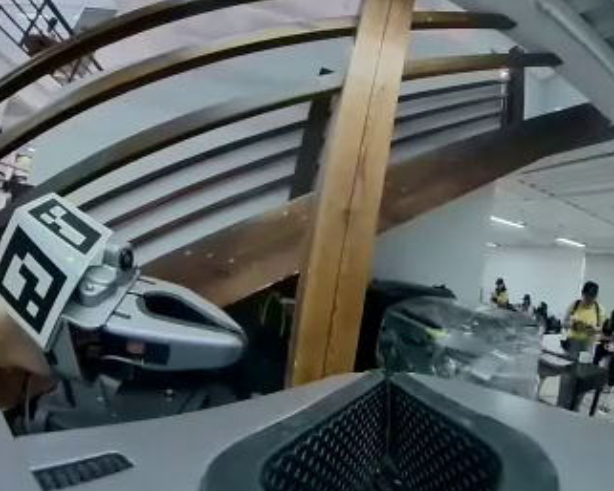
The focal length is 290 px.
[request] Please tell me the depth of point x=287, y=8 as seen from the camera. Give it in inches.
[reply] 73.2 in
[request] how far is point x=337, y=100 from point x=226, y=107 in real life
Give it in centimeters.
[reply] 28.9 cm
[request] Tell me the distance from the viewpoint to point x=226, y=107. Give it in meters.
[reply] 0.706 m
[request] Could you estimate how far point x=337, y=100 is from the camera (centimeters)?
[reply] 72.6 cm
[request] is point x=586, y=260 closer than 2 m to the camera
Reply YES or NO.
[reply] NO
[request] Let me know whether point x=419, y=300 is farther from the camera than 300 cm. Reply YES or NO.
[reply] NO
